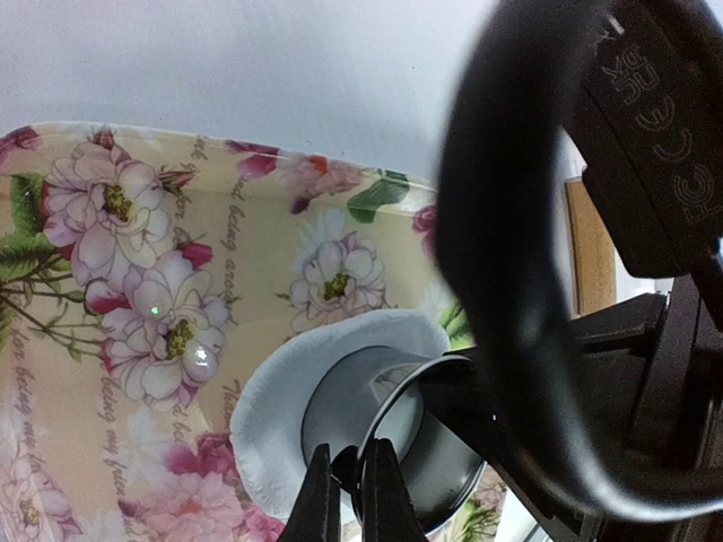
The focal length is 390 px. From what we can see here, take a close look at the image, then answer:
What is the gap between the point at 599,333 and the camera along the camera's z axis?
0.268ft

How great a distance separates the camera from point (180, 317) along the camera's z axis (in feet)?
0.306

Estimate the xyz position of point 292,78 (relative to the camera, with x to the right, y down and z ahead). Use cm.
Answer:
(-1.9, -6.0, 11.3)

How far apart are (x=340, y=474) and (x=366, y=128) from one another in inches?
4.38

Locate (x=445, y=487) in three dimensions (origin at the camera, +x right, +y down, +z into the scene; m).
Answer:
(0.032, 0.076, 0.113)

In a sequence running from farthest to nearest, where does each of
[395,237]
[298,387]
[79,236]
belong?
[395,237] → [298,387] → [79,236]

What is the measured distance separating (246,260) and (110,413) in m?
0.057

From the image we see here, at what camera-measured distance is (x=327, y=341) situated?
0.115 metres

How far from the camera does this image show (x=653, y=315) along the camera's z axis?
7.4cm

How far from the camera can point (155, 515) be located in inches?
3.38

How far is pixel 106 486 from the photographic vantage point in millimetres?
79

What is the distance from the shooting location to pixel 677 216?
3.9cm

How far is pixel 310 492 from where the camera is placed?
0.069 meters

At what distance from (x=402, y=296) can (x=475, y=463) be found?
0.066 m

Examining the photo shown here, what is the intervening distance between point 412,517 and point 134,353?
0.076m

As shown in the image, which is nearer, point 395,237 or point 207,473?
point 207,473

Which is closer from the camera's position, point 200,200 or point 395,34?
point 200,200
